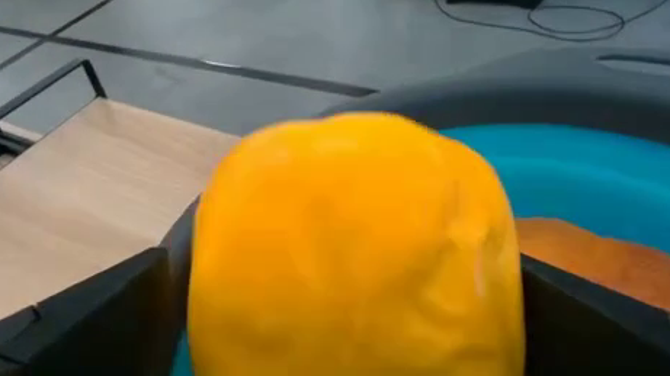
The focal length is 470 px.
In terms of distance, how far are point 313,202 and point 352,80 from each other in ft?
7.201

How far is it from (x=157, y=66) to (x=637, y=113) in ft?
8.614

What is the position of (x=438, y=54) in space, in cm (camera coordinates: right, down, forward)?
(48.3, -63.4, 230.6)

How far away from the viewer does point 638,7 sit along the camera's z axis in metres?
2.420

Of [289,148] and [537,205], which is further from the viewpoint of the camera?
[537,205]

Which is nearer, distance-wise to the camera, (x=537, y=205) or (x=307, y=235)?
(x=307, y=235)

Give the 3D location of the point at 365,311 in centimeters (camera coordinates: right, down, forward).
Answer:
(0.5, 2.0, 7.9)

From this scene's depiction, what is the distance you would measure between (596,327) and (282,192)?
0.183 ft

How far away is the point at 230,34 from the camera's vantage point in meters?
2.658

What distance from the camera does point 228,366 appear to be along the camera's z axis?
82 mm

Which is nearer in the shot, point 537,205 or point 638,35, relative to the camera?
point 537,205

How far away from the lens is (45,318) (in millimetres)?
67

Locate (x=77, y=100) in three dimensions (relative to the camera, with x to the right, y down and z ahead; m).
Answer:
(-1.308, -0.444, 2.283)

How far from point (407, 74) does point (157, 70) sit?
1304mm

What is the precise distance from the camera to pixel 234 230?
8.3 centimetres

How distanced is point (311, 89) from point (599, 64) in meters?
2.069

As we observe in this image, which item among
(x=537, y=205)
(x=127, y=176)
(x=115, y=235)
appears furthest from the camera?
(x=127, y=176)

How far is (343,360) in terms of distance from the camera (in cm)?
8.0

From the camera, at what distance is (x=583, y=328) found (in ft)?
0.272

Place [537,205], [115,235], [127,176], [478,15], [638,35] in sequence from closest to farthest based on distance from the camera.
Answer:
[537,205]
[115,235]
[127,176]
[638,35]
[478,15]

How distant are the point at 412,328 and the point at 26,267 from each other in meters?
0.228

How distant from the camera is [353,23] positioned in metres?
2.618

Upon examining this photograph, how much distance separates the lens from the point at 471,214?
0.291ft
